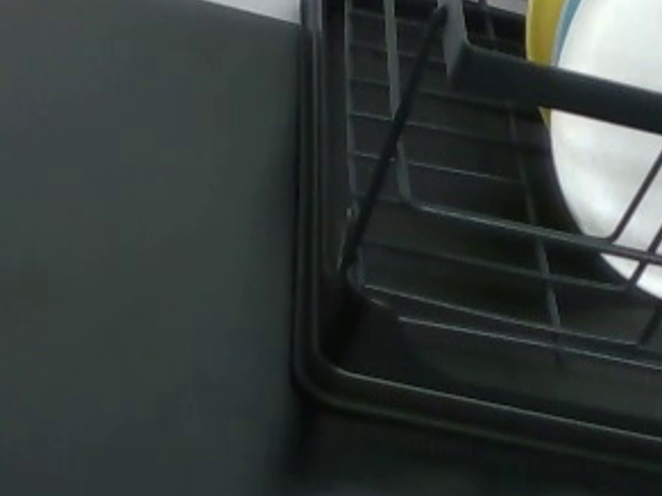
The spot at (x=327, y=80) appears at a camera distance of 23.8 inches.
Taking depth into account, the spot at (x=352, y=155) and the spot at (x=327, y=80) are 3.2 inches apart.
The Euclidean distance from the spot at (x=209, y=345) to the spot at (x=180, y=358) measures 0.5 inches.
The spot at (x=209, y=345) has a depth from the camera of 18.4 inches.
